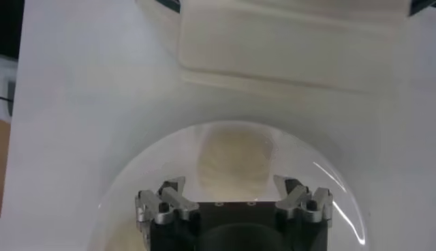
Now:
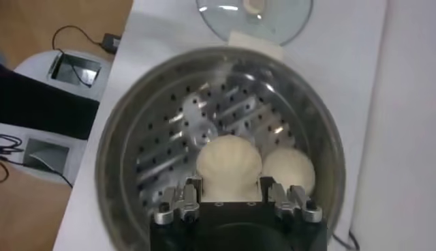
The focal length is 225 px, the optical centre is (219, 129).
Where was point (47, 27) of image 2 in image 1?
out of view
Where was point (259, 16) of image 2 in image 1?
out of view
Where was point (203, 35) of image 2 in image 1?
out of view
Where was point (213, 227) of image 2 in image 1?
on the gripper
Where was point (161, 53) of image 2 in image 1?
out of view
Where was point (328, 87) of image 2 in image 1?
out of view
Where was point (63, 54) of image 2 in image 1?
out of view
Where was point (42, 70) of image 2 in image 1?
out of view
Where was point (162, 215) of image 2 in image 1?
on the gripper
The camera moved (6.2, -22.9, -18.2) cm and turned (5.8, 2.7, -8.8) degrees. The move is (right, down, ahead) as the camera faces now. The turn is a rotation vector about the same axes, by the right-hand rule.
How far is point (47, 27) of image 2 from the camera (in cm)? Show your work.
In image 1: out of view, so can't triangulate
Depth by eye ~ 120.9 cm
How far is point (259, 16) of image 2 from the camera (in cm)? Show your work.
In image 1: out of view, so can't triangulate
Depth by eye ~ 50.8 cm
